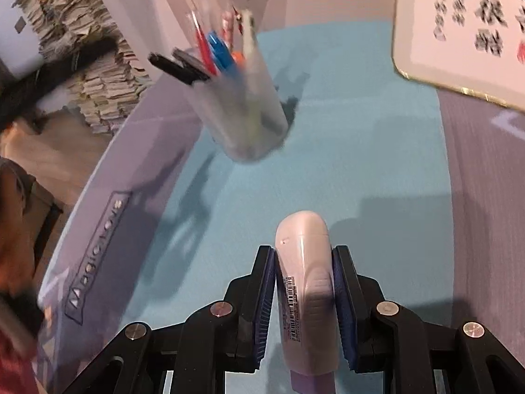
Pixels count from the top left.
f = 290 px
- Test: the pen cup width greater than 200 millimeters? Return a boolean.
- False
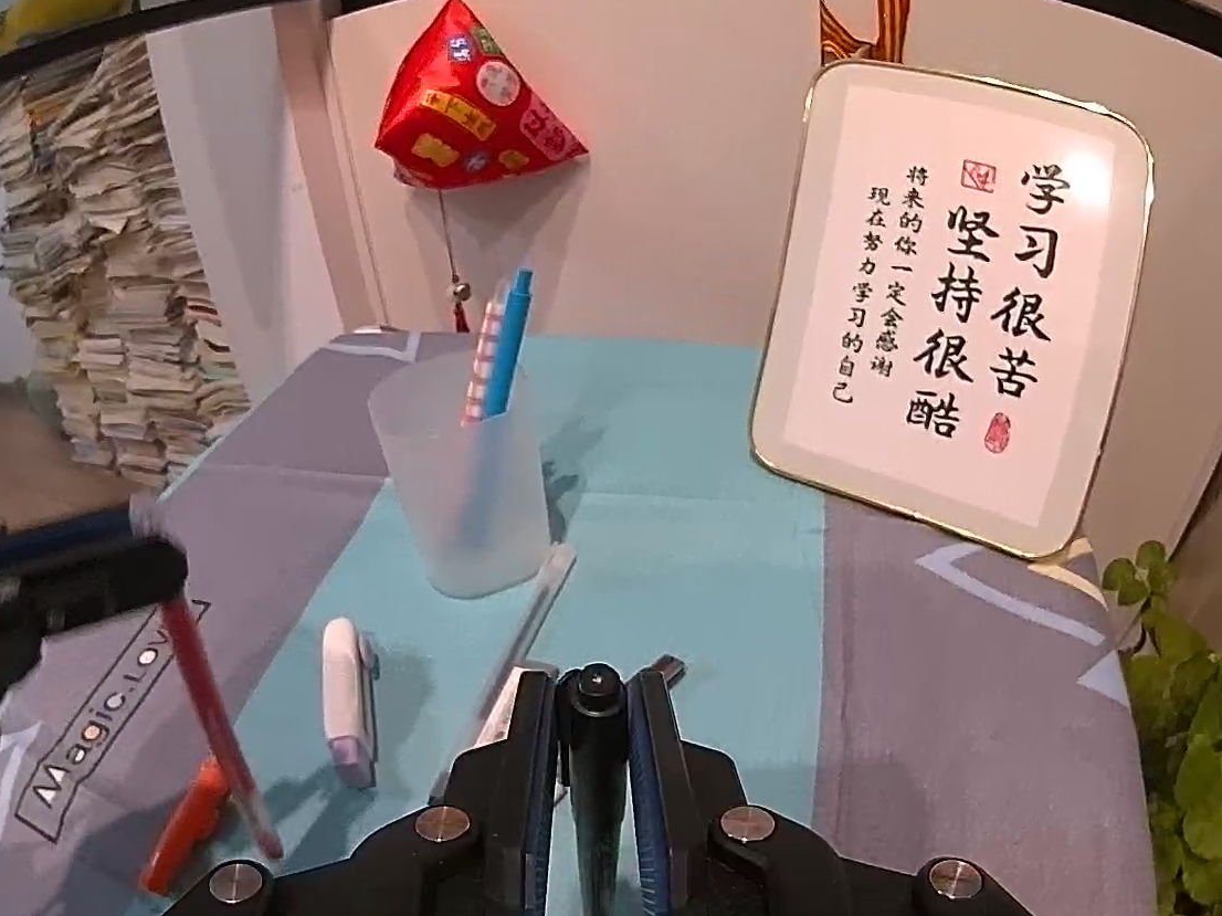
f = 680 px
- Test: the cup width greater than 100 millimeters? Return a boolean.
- False
